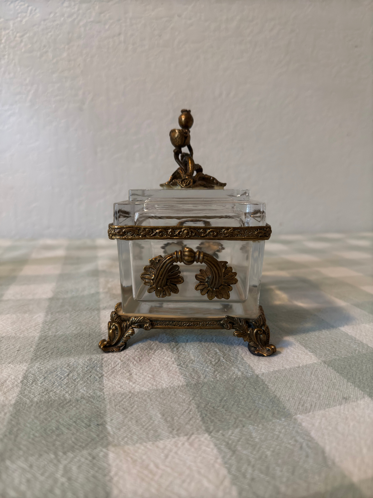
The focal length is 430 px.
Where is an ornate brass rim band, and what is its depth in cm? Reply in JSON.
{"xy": [189, 232], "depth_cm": 24.9}
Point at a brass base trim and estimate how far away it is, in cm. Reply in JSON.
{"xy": [228, 322], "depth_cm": 26.0}
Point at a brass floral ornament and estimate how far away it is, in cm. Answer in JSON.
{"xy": [171, 276], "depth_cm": 26.1}
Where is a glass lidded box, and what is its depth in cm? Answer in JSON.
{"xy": [189, 256], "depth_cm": 24.4}
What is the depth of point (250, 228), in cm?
24.9
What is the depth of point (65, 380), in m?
0.235
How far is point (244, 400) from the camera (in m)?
0.218
